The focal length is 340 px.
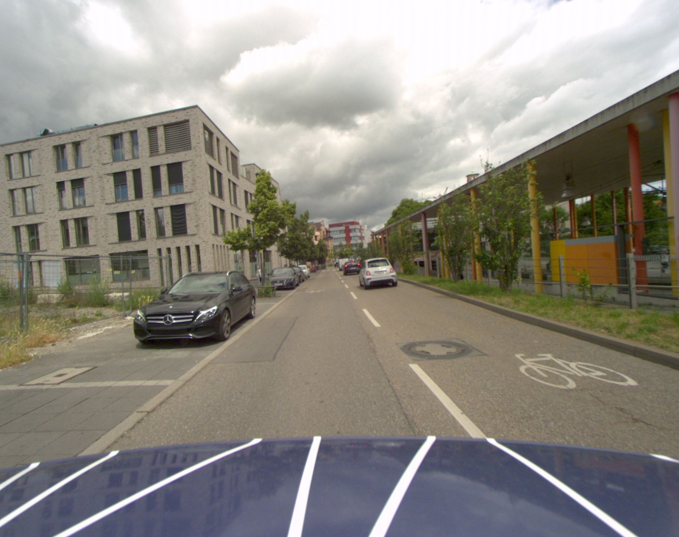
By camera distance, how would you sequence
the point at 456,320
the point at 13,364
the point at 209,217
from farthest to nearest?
the point at 209,217 → the point at 456,320 → the point at 13,364

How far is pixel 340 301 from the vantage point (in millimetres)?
14004

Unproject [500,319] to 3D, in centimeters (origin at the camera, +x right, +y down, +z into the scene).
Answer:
(379, 121, 835)

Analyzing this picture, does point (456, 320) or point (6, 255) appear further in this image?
point (6, 255)

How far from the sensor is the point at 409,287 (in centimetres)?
1672

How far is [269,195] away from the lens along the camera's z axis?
1568cm

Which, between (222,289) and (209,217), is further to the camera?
(209,217)

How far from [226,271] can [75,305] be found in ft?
54.6

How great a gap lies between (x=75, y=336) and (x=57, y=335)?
58.4 inches

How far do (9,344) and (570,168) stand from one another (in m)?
19.8

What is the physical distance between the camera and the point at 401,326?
27.6 feet

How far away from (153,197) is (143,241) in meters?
3.75

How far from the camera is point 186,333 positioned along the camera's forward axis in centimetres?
613

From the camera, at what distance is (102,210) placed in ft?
90.1

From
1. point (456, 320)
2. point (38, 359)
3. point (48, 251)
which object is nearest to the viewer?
point (38, 359)

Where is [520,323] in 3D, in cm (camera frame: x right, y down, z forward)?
(384, 118, 753)

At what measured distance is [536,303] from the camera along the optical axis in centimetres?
959

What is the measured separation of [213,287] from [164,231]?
824 inches

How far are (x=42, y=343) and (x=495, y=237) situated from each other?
11870 millimetres

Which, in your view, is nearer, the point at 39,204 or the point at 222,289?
the point at 222,289

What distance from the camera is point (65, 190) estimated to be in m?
28.0

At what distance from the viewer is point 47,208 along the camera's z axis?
2840 cm

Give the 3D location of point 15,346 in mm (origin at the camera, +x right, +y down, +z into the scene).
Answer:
(-6635, 1592, 6454)
